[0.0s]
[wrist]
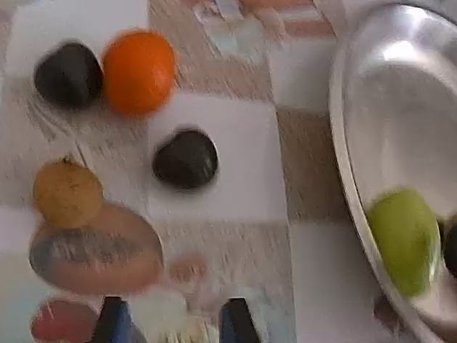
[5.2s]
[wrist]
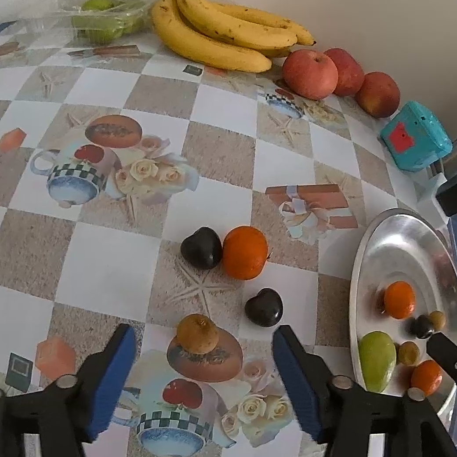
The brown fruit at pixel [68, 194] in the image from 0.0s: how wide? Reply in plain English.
I'd say 0.026 m.
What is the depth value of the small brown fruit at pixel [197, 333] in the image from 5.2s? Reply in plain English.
The small brown fruit at pixel [197, 333] in the image from 5.2s sits about 0.158 m away.
